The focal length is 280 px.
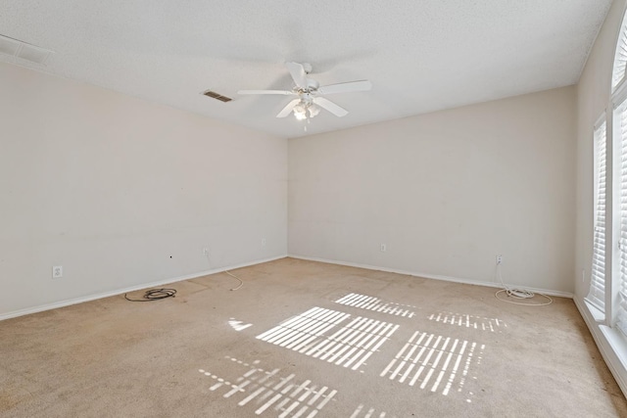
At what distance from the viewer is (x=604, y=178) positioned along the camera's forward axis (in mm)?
2293

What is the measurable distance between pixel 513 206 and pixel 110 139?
503 cm

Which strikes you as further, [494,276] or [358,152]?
[358,152]

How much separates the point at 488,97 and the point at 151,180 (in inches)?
177

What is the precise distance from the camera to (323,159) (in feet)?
17.6

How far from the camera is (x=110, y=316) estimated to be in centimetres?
274

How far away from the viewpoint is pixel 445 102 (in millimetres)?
3785

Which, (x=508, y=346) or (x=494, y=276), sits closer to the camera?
(x=508, y=346)

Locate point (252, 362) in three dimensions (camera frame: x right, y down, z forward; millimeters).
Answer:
(-422, 1061, 1963)

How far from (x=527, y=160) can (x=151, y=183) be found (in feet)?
15.8

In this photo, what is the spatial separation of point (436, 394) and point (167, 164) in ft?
12.9

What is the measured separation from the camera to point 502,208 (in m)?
3.68

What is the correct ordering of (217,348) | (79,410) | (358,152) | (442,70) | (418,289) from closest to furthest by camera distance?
(79,410)
(217,348)
(442,70)
(418,289)
(358,152)

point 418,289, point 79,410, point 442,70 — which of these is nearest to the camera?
point 79,410

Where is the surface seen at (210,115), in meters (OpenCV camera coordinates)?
(-1.57, -1.43, 4.32)

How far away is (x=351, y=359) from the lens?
2.02 m

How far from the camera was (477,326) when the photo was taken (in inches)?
100

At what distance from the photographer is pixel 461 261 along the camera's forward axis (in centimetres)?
396

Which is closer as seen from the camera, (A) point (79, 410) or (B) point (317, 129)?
(A) point (79, 410)

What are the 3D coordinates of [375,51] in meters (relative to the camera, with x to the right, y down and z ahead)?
(0.55, -1.39, 2.51)

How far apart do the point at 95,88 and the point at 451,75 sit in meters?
3.96

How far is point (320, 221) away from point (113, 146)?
3.40m

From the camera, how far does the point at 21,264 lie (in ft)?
9.10
